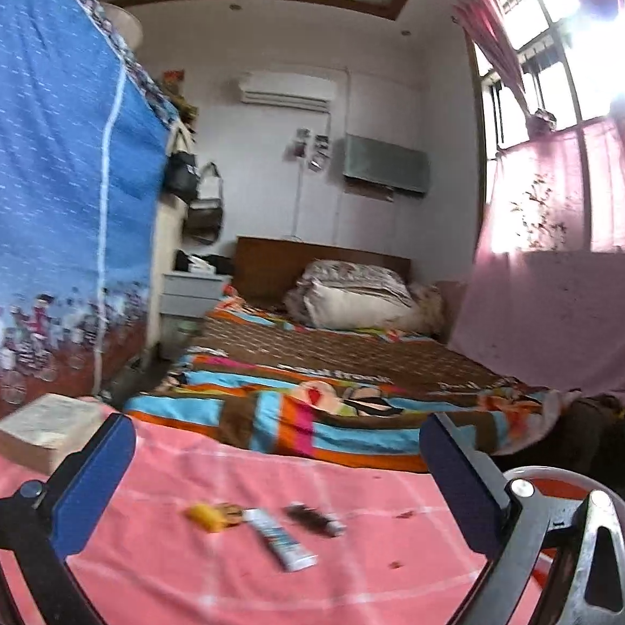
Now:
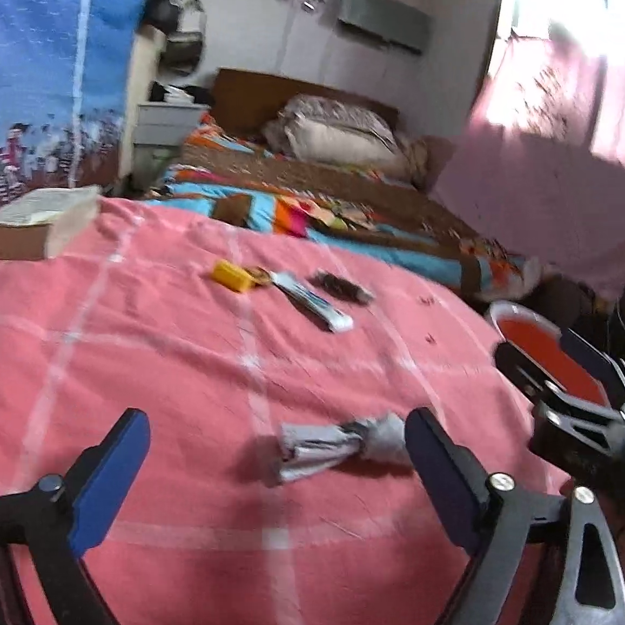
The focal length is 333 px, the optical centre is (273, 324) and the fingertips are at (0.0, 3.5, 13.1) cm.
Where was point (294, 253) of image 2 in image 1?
[275, 480]
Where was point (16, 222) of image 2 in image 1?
[25, 437]
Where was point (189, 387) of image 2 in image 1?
[153, 616]
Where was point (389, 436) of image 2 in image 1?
out of view
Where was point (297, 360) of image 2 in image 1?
[250, 601]
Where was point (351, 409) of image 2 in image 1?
out of view
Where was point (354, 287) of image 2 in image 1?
[325, 519]
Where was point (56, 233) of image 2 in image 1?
[61, 452]
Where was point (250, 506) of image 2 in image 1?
out of view
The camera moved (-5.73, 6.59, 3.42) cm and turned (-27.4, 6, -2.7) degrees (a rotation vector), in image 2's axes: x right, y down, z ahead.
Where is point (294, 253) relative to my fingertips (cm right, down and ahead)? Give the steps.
In image 1: (275, 480)
Lens distortion: too large to triangulate
Depth ≈ 32.3 cm
Right of the camera = (x - centre x) × depth / focal length = (294 - 273) × 32.3 / 333 = 2.0 cm
Down from the camera = (y - centre y) × depth / focal length = (253 - 324) × 32.3 / 333 = -6.9 cm
Offset = (right, down, depth) - fingertips = (2.0, -6.9, 32.3) - (0.0, 3.5, 13.1) = (2.0, -10.4, 19.2) cm
Would the fingertips close on that exact spot? no
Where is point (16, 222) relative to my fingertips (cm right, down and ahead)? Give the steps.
In image 1: (25, 437)
Lens distortion: too large to triangulate
Depth ≈ 20.6 cm
Right of the camera ≈ -21.4 cm
Down from the camera ≈ -8.5 cm
Offset = (right, down, depth) - fingertips = (-21.4, -8.5, 20.6) - (0.0, 3.5, 13.1) = (-21.4, -12.0, 7.5) cm
Would the fingertips close on that exact spot? no
